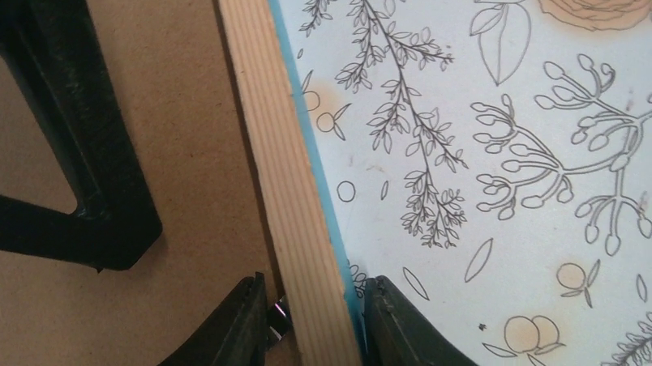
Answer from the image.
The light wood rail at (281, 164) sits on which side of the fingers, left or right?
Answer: left
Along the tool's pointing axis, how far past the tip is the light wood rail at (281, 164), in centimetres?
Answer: 2.3
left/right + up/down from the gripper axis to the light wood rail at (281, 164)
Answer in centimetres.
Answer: 1.0 to the left and 2.9 up
